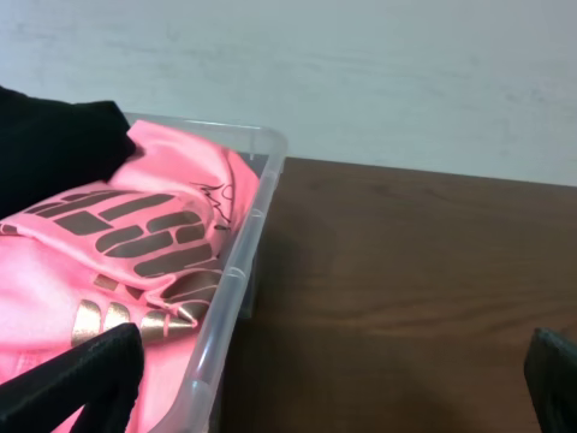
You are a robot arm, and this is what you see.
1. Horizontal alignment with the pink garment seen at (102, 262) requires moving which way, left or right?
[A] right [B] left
B
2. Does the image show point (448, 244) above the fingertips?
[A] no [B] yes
B
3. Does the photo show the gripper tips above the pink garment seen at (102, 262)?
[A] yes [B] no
B
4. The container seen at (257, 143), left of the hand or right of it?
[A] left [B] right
A
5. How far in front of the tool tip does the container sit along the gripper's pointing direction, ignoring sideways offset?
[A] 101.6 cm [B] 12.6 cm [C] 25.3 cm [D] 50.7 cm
C
